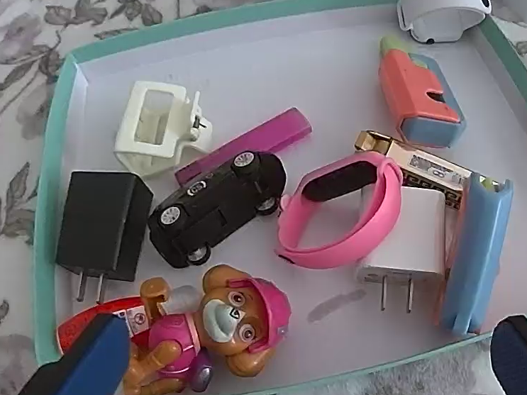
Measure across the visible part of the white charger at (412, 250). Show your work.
Physical size ≈ 6.1 cm
Edge pixels: (381, 305), (444, 195)
Size in pixels = √((444 − 381)² + (305 − 195)²) = 127 px
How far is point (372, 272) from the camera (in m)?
0.196
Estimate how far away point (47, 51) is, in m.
0.310
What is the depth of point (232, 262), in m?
0.218
